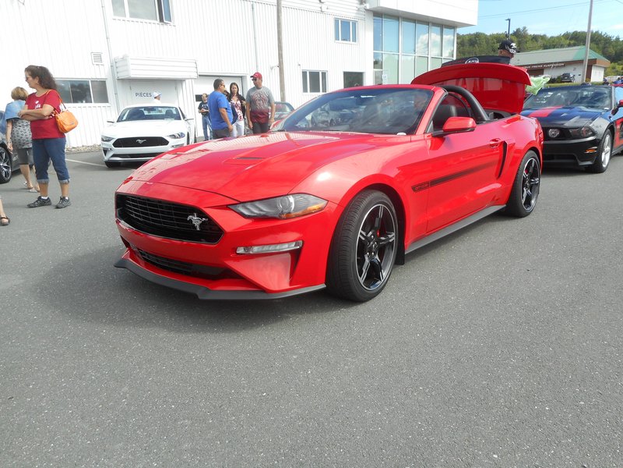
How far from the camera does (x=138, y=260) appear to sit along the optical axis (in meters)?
3.12

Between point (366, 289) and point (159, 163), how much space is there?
5.39 feet

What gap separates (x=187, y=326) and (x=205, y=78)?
18.1 meters

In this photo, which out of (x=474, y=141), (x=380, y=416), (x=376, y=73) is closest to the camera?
(x=380, y=416)

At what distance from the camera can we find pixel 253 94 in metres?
8.80

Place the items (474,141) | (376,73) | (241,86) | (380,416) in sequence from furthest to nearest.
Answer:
(376,73), (241,86), (474,141), (380,416)

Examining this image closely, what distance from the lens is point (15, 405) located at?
6.68 ft

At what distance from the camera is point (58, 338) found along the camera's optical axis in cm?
261

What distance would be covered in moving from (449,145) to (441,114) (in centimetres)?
45

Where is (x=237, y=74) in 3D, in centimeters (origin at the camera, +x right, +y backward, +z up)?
(-314, -1984, 673)

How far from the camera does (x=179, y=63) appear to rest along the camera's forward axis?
674 inches

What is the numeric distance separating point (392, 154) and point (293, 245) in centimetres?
103

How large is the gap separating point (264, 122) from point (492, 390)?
7.66 m

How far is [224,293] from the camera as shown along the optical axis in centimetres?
257

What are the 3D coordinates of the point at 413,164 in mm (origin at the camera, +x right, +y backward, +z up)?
(701, -3240, 481)

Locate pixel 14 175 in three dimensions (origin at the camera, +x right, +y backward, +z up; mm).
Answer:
(-6026, -9531, 1193)

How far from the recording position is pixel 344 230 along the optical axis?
276cm

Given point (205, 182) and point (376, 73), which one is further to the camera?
point (376, 73)

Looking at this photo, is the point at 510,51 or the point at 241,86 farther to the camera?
the point at 241,86

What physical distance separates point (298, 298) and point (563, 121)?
6.37 m

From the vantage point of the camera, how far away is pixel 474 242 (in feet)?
14.1

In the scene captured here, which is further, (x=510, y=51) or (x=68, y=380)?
(x=510, y=51)

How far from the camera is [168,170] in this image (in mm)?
2990
